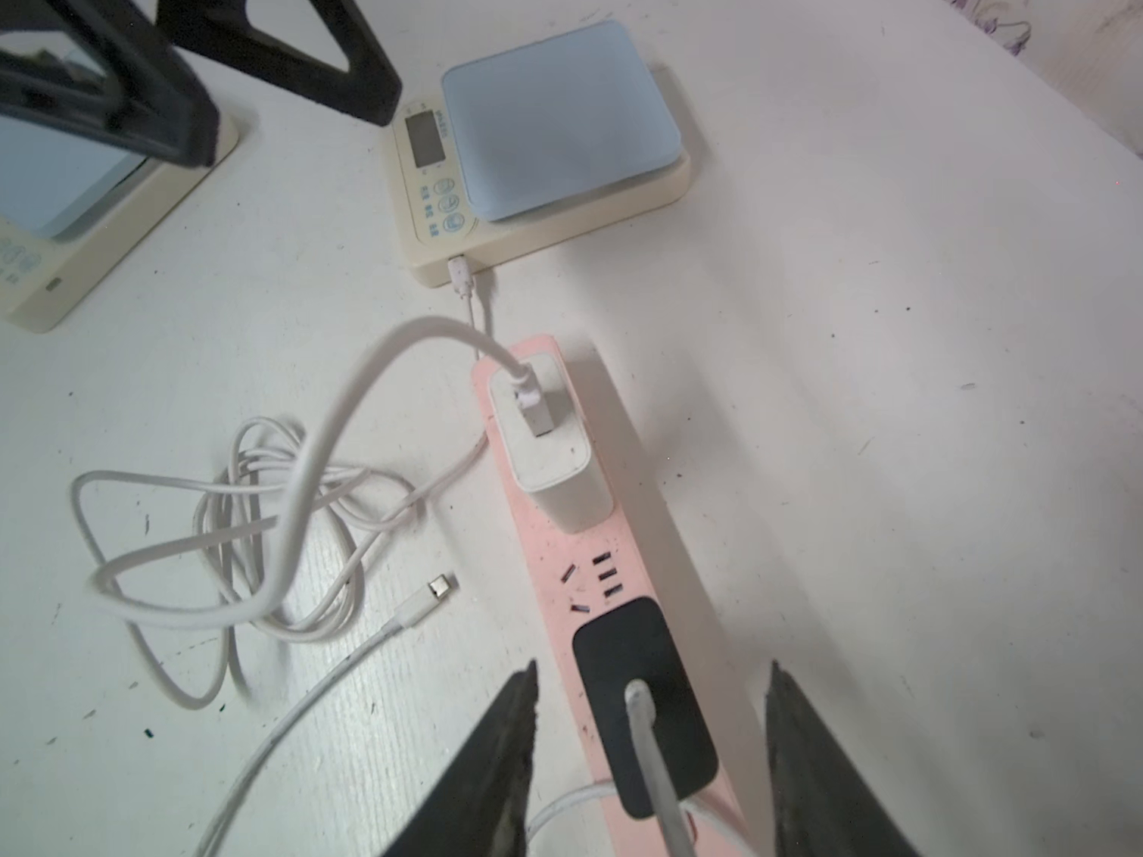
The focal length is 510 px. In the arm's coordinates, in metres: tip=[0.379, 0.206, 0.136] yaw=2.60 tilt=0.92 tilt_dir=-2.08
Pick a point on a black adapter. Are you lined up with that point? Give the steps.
Black adapter: pixel (604, 669)
Where the gripper would land if lowered vertically: (653, 695)
Gap right in the picture ~ -0.014 m
Gap up in the picture ~ 0.006 m
Picture right, in the arm's axes = (cos(yaw), sin(yaw)) = (cos(2.60), sin(2.60)) = (-0.857, 0.516)
Picture up, in the arm's axes = (-sin(yaw), cos(yaw)) = (-0.516, -0.857)
Move = gap right * picture right + gap up * picture up = -0.014 * (-0.857, 0.516) + 0.006 * (-0.516, -0.857) = (0.009, -0.012) m
New position = tip + move = (0.379, 0.206) + (0.009, -0.012) = (0.388, 0.194) m
Length of the move = sqrt(0.009**2 + (-0.012)**2) = 0.015 m
Lined up (within 0.02 m)? 0.015 < 0.02, so yes
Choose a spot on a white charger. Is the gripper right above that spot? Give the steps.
White charger: pixel (549, 449)
Where the gripper would land if lowered vertically: (653, 695)
Gap right in the picture ~ -0.033 m
Gap up in the picture ~ 0.065 m
Picture right, in the arm's axes = (cos(yaw), sin(yaw)) = (cos(2.60), sin(2.60)) = (-0.857, 0.516)
Picture up, in the arm's axes = (-sin(yaw), cos(yaw)) = (-0.516, -0.857)
Move = gap right * picture right + gap up * picture up = -0.033 * (-0.857, 0.516) + 0.065 * (-0.516, -0.857) = (-0.005, -0.073) m
New position = tip + move = (0.379, 0.206) + (-0.005, -0.073) = (0.374, 0.133) m
Length of the move = sqrt((-0.005)**2 + (-0.073)**2) = 0.073 m
Lined up (within 0.02 m)? 0.073 >= 0.02, so no
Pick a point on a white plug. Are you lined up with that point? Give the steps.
White plug: pixel (461, 272)
Where the gripper would land if lowered vertically: (653, 695)
Gap right in the picture ~ -0.109 m
Gap up in the picture ~ 0.190 m
Picture right, in the arm's axes = (cos(yaw), sin(yaw)) = (cos(2.60), sin(2.60)) = (-0.857, 0.516)
Picture up, in the arm's axes = (-sin(yaw), cos(yaw)) = (-0.516, -0.857)
Move = gap right * picture right + gap up * picture up = -0.109 * (-0.857, 0.516) + 0.190 * (-0.516, -0.857) = (-0.005, -0.219) m
New position = tip + move = (0.379, 0.206) + (-0.005, -0.219) = (0.374, -0.013) m
Length of the move = sqrt((-0.005)**2 + (-0.219)**2) = 0.219 m
Lined up (within 0.02 m)? 0.219 >= 0.02, so no
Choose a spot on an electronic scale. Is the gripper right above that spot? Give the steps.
Electronic scale: pixel (557, 119)
Where the gripper would land if lowered vertically: (653, 695)
Gap right in the picture ~ -0.059 m
Gap up in the picture ~ 0.281 m
Picture right, in the arm's axes = (cos(yaw), sin(yaw)) = (cos(2.60), sin(2.60)) = (-0.857, 0.516)
Picture up, in the arm's axes = (-sin(yaw), cos(yaw)) = (-0.516, -0.857)
Move = gap right * picture right + gap up * picture up = -0.059 * (-0.857, 0.516) + 0.281 * (-0.516, -0.857) = (-0.094, -0.271) m
New position = tip + move = (0.379, 0.206) + (-0.094, -0.271) = (0.285, -0.065) m
Length of the move = sqrt((-0.094)**2 + (-0.271)**2) = 0.287 m
Lined up (within 0.02 m)? 0.287 >= 0.02, so no
